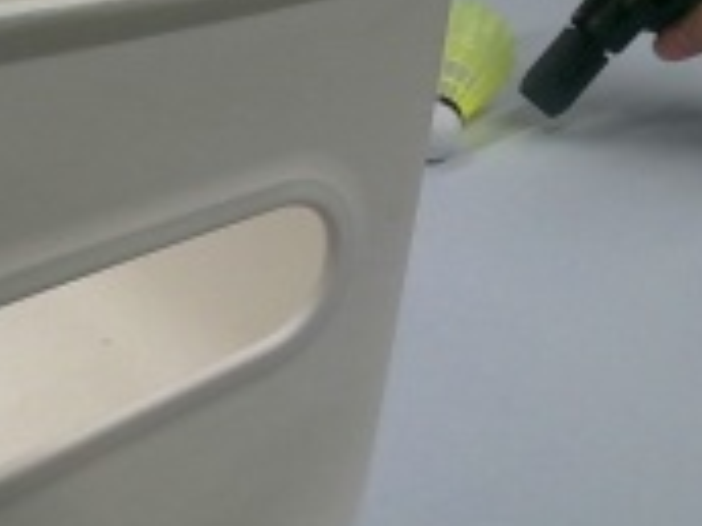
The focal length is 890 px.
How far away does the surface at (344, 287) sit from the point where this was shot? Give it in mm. ~168 millimeters
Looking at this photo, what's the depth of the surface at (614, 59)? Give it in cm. ~56.1 centimeters
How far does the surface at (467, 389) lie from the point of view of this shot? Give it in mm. ~280 millimeters
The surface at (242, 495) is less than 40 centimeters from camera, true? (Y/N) Y
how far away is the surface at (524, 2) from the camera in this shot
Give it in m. ~0.658 meters
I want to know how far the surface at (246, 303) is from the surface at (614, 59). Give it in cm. ~39.6 centimeters
